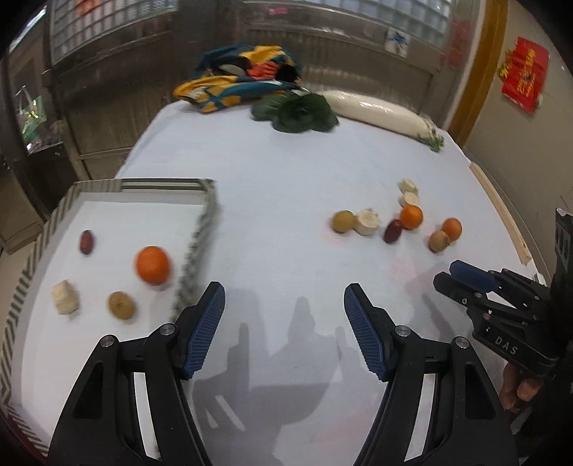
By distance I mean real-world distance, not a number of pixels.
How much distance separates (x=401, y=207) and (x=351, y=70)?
523 mm

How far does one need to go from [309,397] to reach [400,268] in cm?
15.9

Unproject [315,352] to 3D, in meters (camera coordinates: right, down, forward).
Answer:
(0.025, 0.093, 0.155)

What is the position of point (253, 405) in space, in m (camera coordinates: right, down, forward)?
(-0.022, 0.125, 0.124)

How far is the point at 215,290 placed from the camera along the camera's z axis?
107mm

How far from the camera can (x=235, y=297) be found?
0.178 meters

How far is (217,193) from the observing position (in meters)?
0.255

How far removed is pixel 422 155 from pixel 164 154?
514 mm

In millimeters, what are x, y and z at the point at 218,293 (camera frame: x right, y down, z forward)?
(-34, 31, 109)

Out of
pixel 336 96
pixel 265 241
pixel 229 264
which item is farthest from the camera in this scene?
pixel 336 96

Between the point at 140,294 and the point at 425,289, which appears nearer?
the point at 140,294

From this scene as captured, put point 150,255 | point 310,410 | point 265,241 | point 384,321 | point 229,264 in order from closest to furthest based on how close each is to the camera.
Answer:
point 384,321 → point 310,410 → point 150,255 → point 229,264 → point 265,241

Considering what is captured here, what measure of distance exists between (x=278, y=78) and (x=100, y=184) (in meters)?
0.486

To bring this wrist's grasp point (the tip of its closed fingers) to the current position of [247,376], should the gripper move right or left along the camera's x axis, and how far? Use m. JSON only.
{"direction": "left", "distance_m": 0.027}

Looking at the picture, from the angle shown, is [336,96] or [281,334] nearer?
[281,334]

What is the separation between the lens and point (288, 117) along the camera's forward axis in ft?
1.224

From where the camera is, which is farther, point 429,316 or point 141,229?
point 141,229

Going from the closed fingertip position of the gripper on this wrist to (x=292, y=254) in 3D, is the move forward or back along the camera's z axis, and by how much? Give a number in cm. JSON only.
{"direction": "forward", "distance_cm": 8.1}

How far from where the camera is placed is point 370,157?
13.73 inches

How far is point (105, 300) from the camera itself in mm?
152

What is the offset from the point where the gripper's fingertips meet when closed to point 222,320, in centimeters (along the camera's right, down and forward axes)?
(-4.9, 3.5, 3.4)

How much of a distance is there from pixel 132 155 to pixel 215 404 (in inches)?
16.32

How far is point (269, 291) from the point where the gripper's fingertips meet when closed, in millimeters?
58

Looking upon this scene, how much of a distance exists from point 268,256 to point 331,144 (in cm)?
25.2

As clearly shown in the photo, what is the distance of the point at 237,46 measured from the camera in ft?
1.412

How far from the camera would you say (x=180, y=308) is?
0.138 meters

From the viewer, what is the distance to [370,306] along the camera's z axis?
9.2 cm
